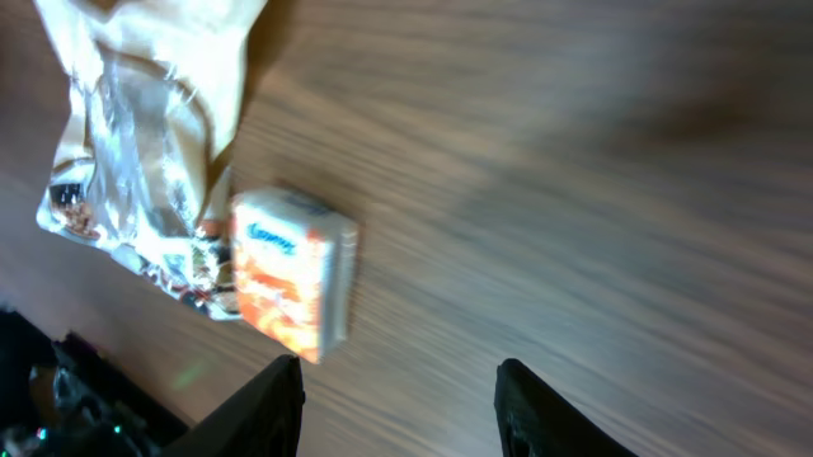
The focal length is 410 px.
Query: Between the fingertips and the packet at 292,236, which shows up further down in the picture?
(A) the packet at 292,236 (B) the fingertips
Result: (B) the fingertips
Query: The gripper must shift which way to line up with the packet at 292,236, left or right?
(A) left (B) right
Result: (A) left
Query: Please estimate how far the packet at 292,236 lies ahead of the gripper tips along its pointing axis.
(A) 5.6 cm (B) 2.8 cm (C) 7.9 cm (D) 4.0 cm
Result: (C) 7.9 cm
